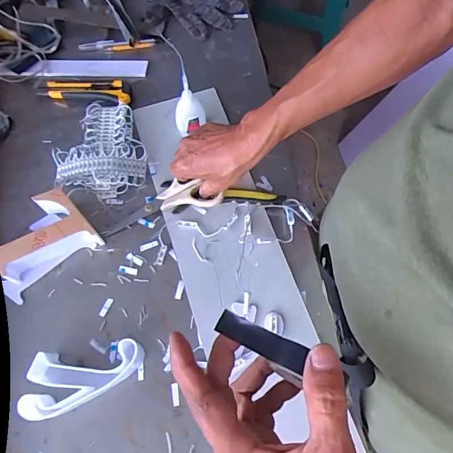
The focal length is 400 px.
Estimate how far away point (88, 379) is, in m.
0.443
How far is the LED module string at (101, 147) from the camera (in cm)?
58.6
